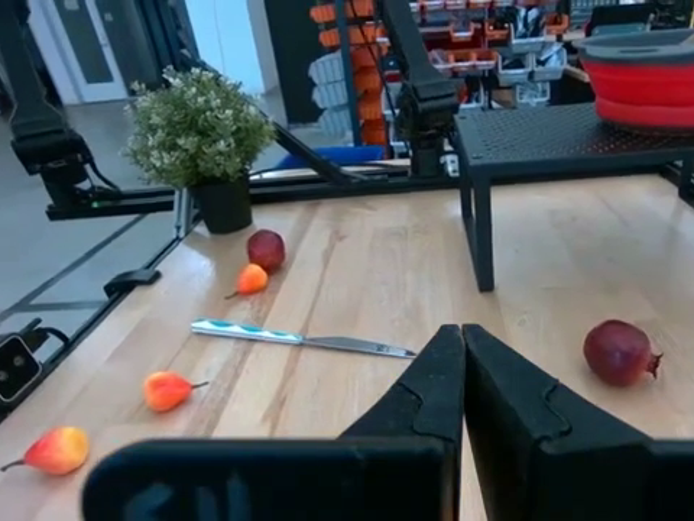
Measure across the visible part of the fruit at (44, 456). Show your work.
Real span ≈ 2.4 cm
Edge pixels: (44, 434), (44, 471)
Span in pixels = 471 − 434 = 37 px
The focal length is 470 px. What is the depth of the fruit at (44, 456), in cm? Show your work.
Depth = focal length × real span / span in pixels = 470 × 2.4 / 37 = 30.5 cm
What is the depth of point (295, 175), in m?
0.808
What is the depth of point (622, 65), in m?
0.404
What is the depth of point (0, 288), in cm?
243.3
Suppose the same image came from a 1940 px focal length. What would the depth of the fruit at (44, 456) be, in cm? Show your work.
Depth = focal length × real span / span in pixels = 1940 × 2.4 / 37 = 125.8 cm
